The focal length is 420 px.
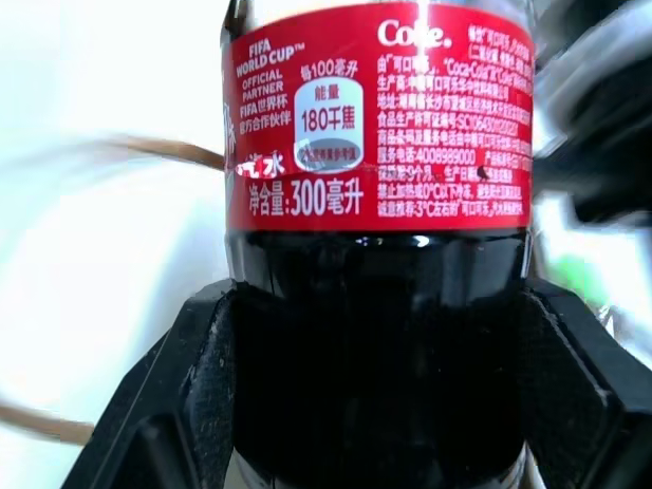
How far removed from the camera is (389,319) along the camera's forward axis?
65 mm

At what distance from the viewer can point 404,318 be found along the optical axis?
6.5 cm

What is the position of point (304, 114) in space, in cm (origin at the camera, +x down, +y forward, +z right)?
(-2.0, 6.4, -0.3)

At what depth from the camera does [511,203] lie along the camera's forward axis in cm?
6.9

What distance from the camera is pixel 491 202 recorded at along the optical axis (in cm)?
6.7

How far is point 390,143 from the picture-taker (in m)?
0.062

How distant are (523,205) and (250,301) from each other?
0.167 feet

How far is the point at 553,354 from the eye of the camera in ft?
0.222

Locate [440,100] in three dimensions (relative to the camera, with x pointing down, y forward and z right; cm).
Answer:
(-2.1, 6.2, 1.7)

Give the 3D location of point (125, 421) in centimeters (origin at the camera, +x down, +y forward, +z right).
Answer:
(2.5, 5.7, -2.8)

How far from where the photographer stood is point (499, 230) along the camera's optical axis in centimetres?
6.8

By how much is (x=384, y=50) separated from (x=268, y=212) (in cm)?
3.1

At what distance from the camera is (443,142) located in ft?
0.205

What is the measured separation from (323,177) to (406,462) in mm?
49

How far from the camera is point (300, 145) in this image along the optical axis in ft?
0.212

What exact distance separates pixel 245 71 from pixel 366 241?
36 millimetres

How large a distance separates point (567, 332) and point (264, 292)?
0.050m
